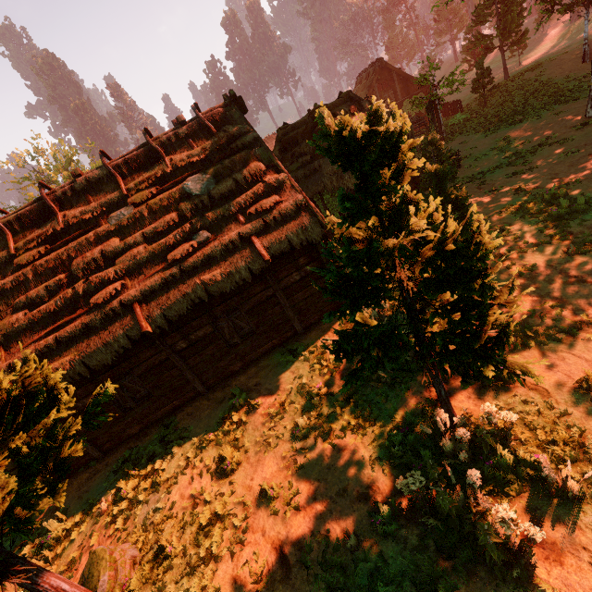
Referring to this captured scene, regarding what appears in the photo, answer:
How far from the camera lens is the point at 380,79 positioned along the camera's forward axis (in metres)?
31.0

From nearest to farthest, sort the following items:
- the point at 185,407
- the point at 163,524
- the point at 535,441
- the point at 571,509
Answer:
1. the point at 571,509
2. the point at 535,441
3. the point at 163,524
4. the point at 185,407

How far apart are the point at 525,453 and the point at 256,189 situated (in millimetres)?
9176

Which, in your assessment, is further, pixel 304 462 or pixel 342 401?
pixel 342 401

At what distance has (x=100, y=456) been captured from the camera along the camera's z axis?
9984mm

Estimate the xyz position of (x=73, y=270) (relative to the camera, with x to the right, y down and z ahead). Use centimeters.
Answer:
(-691, -79, 920)

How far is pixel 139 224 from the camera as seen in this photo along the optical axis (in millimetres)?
9648

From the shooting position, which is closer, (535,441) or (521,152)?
(535,441)

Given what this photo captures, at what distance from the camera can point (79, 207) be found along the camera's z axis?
10102 mm

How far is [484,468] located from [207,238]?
8727mm

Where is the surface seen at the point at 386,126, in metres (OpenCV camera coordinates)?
(1.06, -2.00, 3.49)

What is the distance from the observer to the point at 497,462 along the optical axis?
5.07 metres

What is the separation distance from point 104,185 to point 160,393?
746 centimetres

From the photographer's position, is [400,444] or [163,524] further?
[163,524]

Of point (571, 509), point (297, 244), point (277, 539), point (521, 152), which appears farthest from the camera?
point (521, 152)

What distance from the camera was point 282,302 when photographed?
10.1 m

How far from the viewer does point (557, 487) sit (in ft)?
15.2

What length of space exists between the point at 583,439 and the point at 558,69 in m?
31.6

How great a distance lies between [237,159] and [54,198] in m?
6.39

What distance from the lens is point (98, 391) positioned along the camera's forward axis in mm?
4406

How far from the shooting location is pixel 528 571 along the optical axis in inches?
161

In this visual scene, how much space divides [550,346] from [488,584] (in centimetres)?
491

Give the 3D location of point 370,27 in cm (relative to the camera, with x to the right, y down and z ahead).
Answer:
(1700, -6133, 6756)
